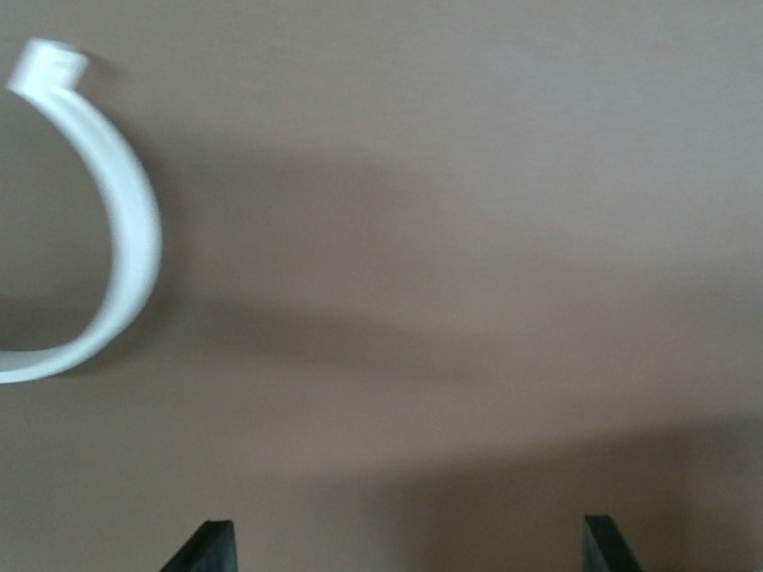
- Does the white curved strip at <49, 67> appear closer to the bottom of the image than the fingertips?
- no
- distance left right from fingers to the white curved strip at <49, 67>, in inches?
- left: 6.6 inches
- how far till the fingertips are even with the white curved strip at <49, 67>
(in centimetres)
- 10.7 centimetres
